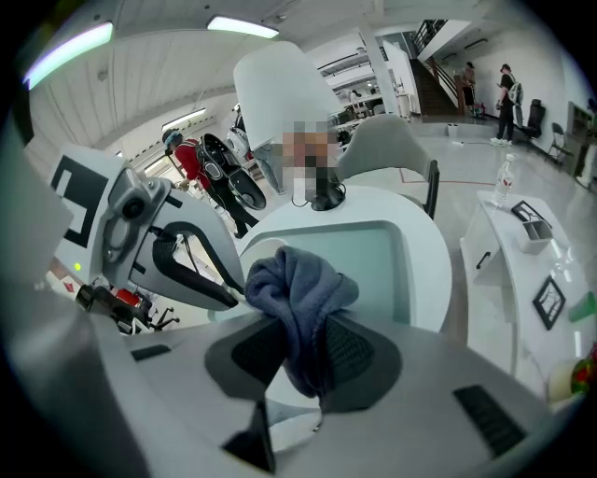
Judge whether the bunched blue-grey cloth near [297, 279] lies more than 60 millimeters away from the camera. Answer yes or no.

yes

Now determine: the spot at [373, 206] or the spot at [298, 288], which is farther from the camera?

The spot at [373, 206] is deeper.

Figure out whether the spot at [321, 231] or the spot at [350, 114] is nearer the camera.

The closer one is the spot at [321, 231].

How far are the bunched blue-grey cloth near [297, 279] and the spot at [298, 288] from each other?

~6 millimeters

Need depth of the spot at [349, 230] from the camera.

The spot at [349, 230] sits about 262 millimeters away.

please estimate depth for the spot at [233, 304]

It's roughly 119 millimeters from the lens.

